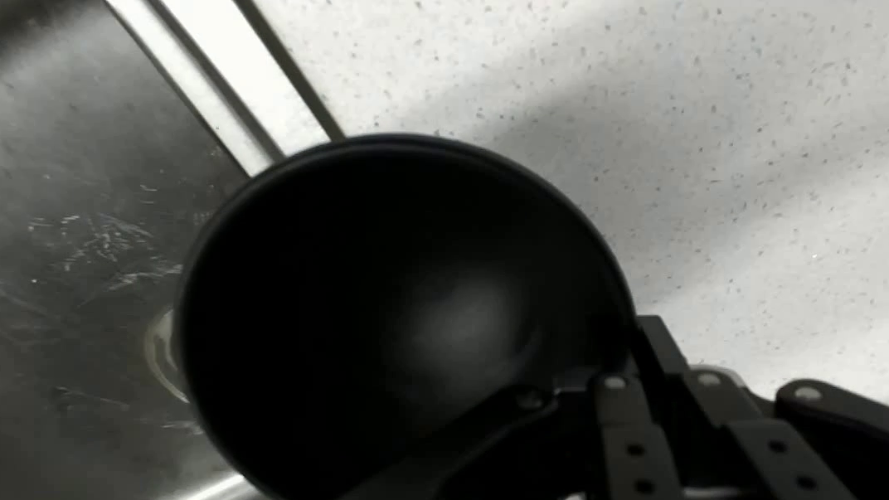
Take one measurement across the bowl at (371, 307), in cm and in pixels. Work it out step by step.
True size ≈ 11.4 cm
Opposite edges: (186, 390), (571, 203)
Size in pixels = √((571 − 186)² + (390 − 203)²) = 428 px
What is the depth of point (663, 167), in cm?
29.9
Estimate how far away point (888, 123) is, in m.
0.299
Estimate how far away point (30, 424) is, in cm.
49.4
